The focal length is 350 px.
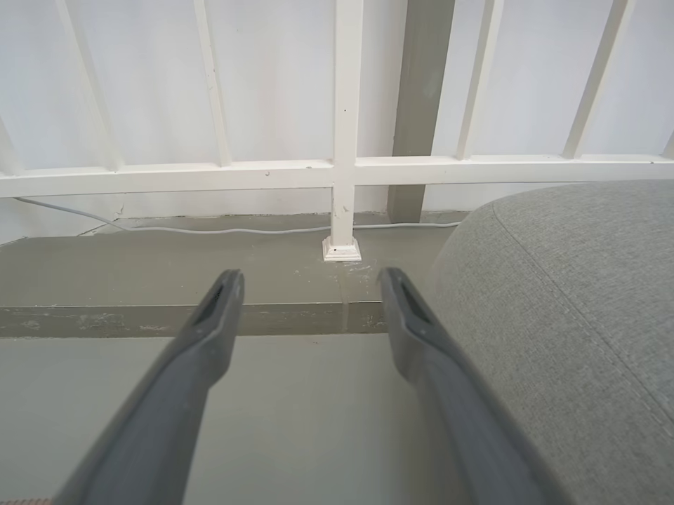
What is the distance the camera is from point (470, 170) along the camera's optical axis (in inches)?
23.89

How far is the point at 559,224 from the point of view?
26.6cm

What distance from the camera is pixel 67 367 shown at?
518mm

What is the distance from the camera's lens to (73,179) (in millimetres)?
552

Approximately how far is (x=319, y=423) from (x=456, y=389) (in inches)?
17.79

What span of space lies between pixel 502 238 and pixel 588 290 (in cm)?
8.2

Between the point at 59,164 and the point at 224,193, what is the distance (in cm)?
41.1

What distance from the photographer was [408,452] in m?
0.444

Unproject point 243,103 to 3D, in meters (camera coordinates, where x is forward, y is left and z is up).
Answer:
(0.747, 0.209, 0.332)

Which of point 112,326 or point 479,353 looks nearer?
point 479,353

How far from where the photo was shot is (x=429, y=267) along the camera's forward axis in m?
0.660

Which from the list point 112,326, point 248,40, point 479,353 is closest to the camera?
point 479,353

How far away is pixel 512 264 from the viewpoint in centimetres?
26.6

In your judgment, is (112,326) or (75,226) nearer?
(112,326)

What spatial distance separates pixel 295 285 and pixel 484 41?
1.552ft

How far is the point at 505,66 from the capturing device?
747 mm

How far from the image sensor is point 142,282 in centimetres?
60.0

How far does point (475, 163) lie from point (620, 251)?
403 mm

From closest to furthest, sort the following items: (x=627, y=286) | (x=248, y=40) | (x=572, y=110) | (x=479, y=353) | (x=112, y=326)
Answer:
(x=627, y=286) → (x=479, y=353) → (x=112, y=326) → (x=248, y=40) → (x=572, y=110)

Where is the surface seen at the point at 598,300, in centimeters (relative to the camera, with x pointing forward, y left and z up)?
(20.9, -14.8, -2.7)

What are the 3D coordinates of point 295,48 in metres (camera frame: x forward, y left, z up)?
(0.700, 0.085, 0.422)

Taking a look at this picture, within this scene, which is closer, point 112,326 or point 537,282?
point 537,282

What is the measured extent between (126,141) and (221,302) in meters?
0.862
